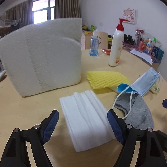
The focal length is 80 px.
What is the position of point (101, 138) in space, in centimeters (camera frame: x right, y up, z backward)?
(2.9, -8.5, -9.9)

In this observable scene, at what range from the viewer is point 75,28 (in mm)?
110

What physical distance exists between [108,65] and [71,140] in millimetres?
266

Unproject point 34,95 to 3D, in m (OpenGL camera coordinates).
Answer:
(-0.119, -0.027, -0.165)

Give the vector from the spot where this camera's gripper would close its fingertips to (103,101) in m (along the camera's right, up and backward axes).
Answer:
(0.043, 0.007, -0.031)

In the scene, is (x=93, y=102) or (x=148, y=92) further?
(x=148, y=92)

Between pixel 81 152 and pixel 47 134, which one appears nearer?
pixel 47 134

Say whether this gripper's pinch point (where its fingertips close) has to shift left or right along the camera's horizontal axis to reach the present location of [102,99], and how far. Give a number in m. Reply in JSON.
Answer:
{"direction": "right", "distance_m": 0.043}

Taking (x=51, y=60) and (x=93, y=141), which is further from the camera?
(x=51, y=60)

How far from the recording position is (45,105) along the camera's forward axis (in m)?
0.146

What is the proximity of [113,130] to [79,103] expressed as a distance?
0.083 metres

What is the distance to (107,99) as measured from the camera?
0.539ft

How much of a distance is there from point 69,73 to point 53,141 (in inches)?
5.30

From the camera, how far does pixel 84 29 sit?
2200 mm

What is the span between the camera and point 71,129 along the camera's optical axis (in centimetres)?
10.9

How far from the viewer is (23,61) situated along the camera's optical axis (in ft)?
0.352

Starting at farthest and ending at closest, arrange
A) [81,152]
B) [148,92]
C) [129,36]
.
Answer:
[129,36] → [148,92] → [81,152]

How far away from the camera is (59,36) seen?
0.359ft

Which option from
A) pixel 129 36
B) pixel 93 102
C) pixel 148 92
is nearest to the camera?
pixel 93 102

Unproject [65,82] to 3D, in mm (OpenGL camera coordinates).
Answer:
(-42, 1, -178)

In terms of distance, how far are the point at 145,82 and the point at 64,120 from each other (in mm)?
203

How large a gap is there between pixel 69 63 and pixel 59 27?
73mm

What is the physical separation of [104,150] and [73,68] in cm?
16.2

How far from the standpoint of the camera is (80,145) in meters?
0.092

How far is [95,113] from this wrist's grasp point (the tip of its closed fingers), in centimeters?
2.4

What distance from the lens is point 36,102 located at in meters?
0.150

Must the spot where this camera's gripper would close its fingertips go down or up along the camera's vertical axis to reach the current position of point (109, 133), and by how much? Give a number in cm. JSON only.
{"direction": "down", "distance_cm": 3.5}
